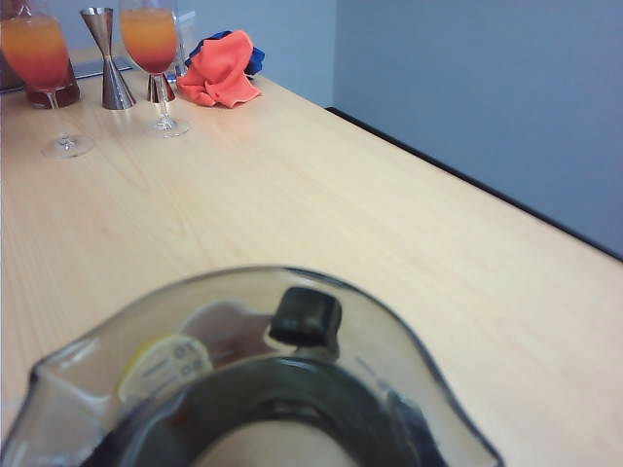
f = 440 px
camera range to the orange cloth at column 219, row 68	850 mm
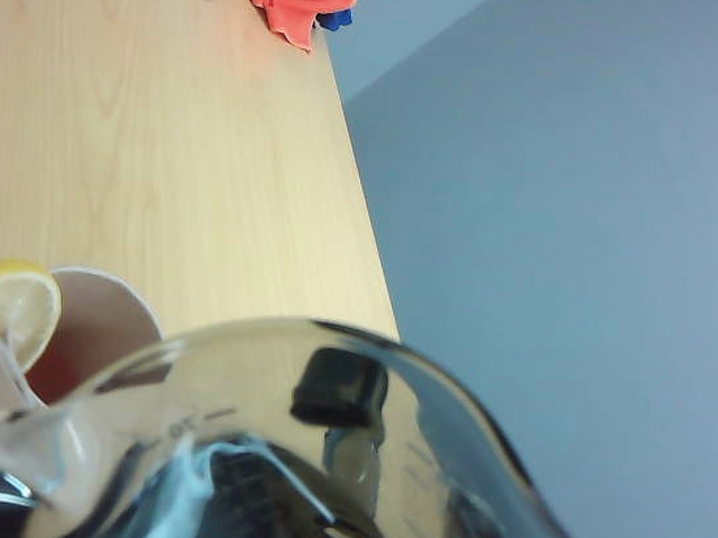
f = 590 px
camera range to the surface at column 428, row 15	2403 mm
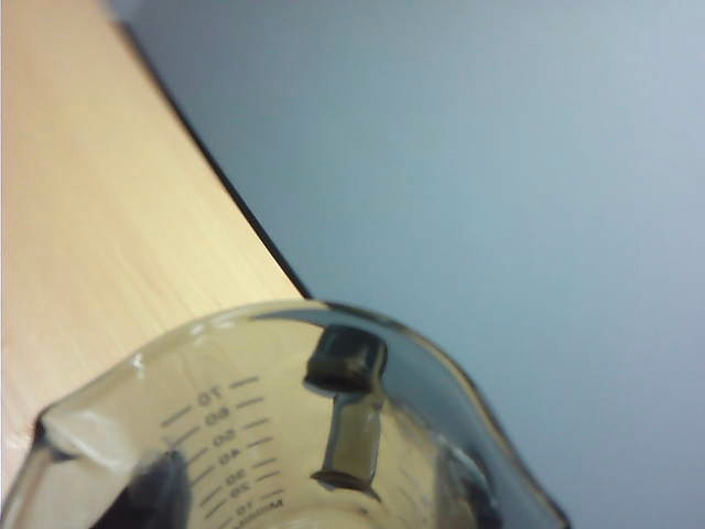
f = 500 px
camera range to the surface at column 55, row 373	349 mm
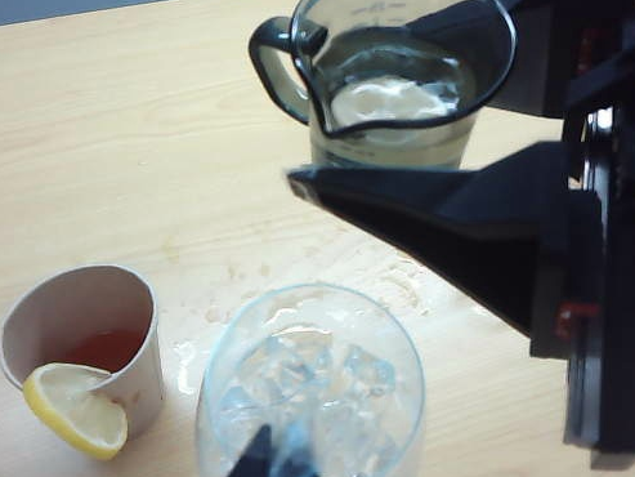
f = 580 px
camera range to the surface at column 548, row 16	169 mm
